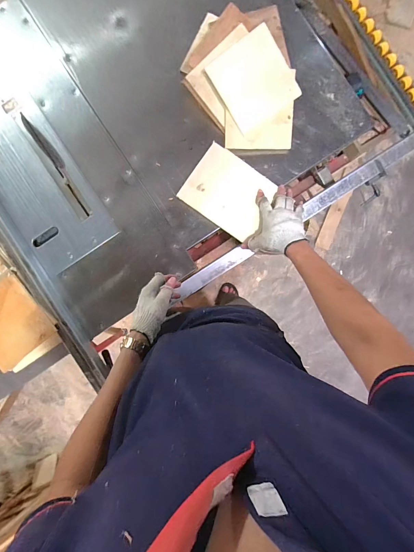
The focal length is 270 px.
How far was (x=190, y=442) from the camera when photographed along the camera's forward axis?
25.8cm

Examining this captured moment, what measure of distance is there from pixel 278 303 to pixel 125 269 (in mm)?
890

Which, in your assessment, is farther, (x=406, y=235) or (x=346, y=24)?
(x=406, y=235)

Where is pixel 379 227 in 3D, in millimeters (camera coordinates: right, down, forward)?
(846, -236, 1310)

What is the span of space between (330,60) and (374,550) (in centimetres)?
89.0

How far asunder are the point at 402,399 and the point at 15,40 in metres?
1.050

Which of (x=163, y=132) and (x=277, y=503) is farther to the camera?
(x=163, y=132)

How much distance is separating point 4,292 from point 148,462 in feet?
1.880

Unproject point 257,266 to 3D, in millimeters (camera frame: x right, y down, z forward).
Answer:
(257, -49, 1348)

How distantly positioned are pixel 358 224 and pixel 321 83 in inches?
32.47

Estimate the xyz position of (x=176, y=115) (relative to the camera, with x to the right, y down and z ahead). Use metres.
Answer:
(-0.076, -0.396, 0.659)

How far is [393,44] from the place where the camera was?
1.337 meters

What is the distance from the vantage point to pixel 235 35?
0.603 m

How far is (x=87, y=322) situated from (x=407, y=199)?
152.0 centimetres

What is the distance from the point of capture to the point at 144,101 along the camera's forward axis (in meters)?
0.663

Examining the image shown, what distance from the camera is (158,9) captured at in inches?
26.96

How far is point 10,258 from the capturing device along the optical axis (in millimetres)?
637

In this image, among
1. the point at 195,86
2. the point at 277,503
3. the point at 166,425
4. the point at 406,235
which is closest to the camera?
the point at 277,503

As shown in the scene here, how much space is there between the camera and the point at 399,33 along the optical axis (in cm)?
131.9

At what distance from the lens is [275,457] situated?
204mm

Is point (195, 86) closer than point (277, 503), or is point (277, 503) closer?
point (277, 503)

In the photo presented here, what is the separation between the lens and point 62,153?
67.2 centimetres

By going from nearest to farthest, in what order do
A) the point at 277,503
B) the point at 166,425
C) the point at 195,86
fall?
the point at 277,503 → the point at 166,425 → the point at 195,86
